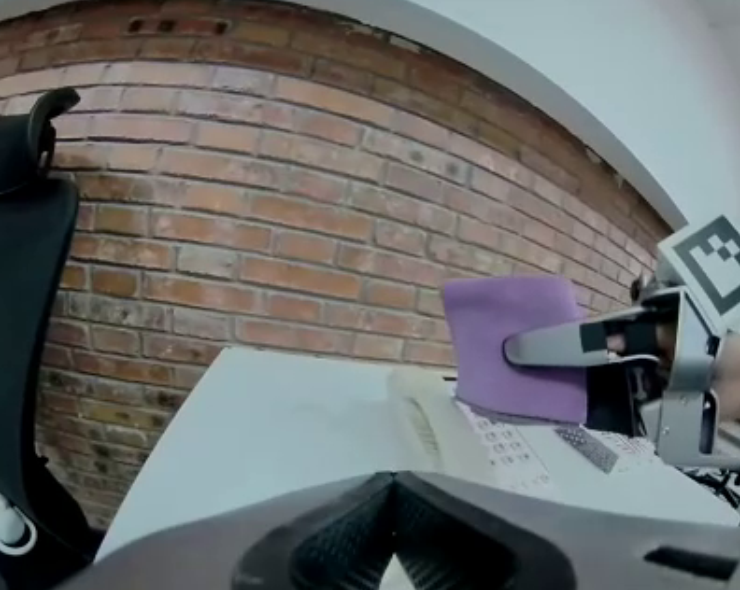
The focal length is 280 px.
Is the spot at (445, 260) or the spot at (337, 432) the nearer one?
(A) the spot at (445, 260)
(B) the spot at (337, 432)
B
What's the depth of the spot at (537, 140) in this frame?
(A) 62.7 cm
(B) 94.6 cm
A
Which is the more faraway one, the spot at (404, 463) or the spot at (277, 144)?
(A) the spot at (404, 463)
(B) the spot at (277, 144)
B
Give the 3D distance separating the spot at (277, 144) and the spot at (563, 155).
(A) 706.9 cm
(B) 71.6 cm
(C) 329.6 cm
(D) 153.7 cm
B
What distance is the spot at (563, 155) from the camera at?
(A) 127.0 cm
(B) 65.2 cm
B
What's the depth of the spot at (135, 236) in this frame?
(A) 45.9 cm
(B) 13.7 cm
(C) 25.1 cm
A
